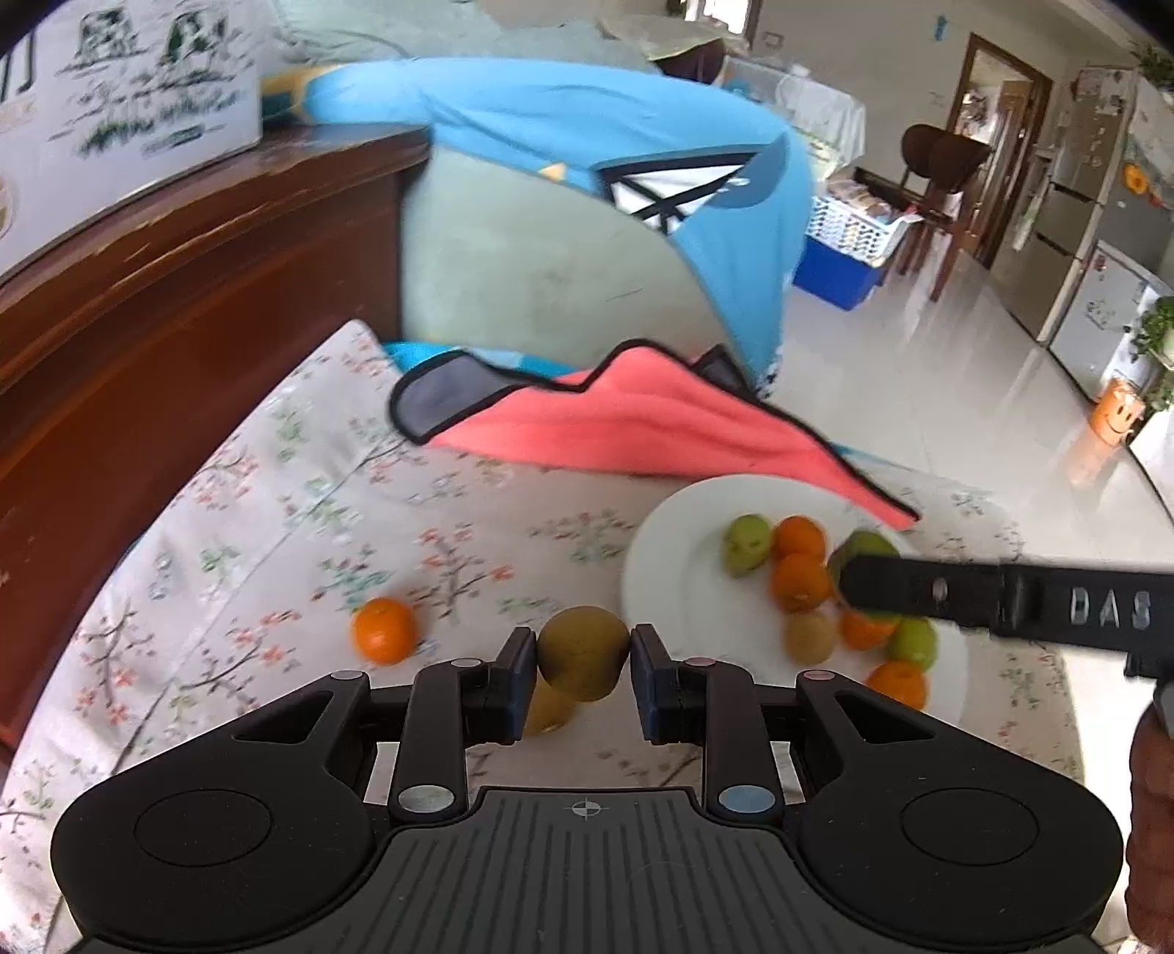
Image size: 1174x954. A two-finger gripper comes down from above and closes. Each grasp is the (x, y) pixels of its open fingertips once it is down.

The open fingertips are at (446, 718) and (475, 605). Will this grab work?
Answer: No

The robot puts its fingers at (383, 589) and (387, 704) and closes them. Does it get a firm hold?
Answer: Yes

